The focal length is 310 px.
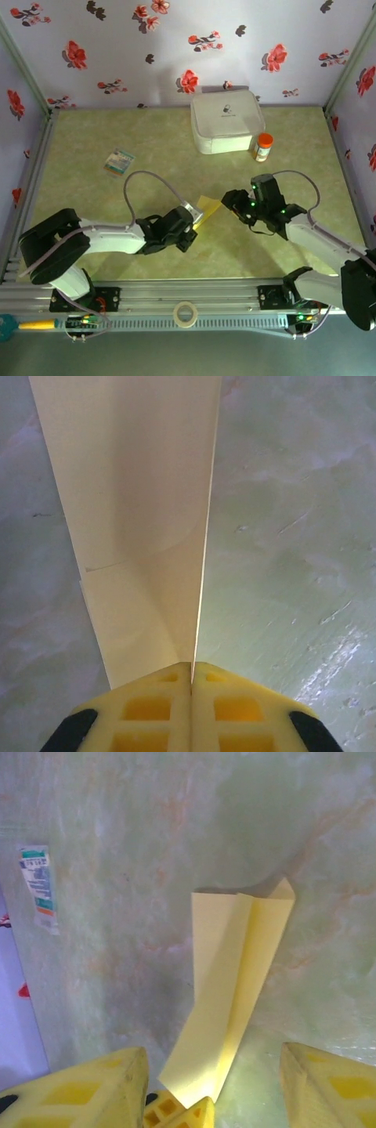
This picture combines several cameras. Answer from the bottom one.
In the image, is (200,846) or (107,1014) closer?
(200,846)

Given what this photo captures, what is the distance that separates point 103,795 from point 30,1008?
1.977 ft

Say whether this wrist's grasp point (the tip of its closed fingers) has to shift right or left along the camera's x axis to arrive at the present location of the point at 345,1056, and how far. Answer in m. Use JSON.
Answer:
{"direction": "right", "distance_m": 0.071}

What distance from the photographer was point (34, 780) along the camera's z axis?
0.418m

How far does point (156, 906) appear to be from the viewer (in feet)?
0.822

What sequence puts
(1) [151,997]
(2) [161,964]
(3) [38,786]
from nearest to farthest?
(2) [161,964]
(1) [151,997]
(3) [38,786]

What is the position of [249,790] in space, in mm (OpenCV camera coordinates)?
(34, -82, 165)

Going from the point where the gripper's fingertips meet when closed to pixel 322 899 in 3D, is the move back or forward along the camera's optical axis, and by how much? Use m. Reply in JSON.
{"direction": "forward", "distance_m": 0.051}

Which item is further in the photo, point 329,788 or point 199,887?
point 199,887

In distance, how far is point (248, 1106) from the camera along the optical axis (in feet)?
0.682

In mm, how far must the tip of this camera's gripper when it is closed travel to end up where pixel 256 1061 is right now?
117

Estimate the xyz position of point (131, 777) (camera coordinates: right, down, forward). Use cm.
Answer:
(-4.5, -13.0, 24.6)

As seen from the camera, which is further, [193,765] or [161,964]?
[161,964]

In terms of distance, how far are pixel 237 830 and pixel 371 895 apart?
0.273 ft

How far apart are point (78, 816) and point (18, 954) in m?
0.453

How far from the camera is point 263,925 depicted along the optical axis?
17.2 cm

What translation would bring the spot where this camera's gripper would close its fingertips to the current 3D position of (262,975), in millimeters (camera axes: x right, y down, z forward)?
(36, -15, 86)

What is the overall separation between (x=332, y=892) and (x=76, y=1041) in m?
0.449

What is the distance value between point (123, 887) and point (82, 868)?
9.3 centimetres

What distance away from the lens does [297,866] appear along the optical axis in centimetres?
15.1

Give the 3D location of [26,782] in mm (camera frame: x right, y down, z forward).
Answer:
(-225, -220, 439)

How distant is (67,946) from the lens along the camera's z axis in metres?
0.428

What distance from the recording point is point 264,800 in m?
0.159

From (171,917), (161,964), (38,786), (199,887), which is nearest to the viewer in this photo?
(199,887)

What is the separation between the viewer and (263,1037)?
0.187 metres

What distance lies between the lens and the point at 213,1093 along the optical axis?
0.215 meters

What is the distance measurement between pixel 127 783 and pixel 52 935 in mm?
287
